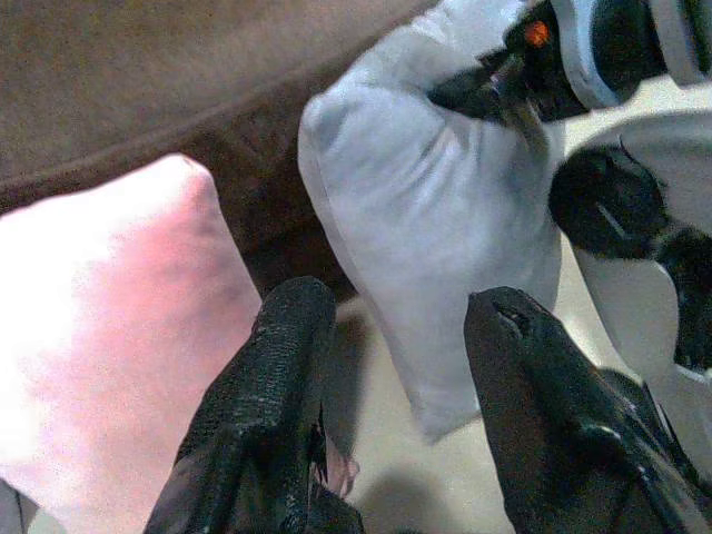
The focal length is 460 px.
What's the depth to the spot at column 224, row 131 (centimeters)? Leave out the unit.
31.4
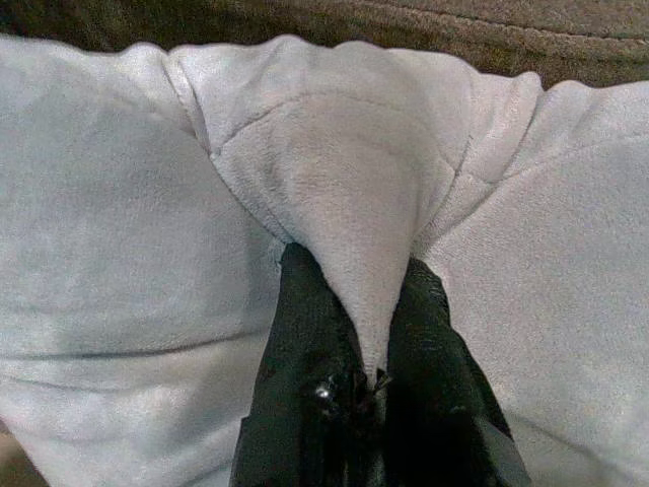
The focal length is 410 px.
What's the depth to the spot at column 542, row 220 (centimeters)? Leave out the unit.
9.7
